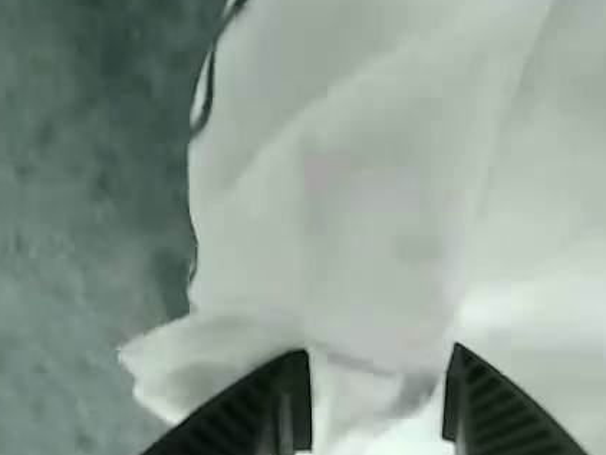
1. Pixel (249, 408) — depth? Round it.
11 cm
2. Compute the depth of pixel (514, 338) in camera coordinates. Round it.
14 cm
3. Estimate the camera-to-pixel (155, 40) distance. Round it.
13 cm
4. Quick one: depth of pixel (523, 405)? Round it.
11 cm
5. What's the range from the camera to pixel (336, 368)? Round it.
14 cm
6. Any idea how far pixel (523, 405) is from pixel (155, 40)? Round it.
10 cm
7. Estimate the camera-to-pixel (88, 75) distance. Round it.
14 cm
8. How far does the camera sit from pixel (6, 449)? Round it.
17 cm
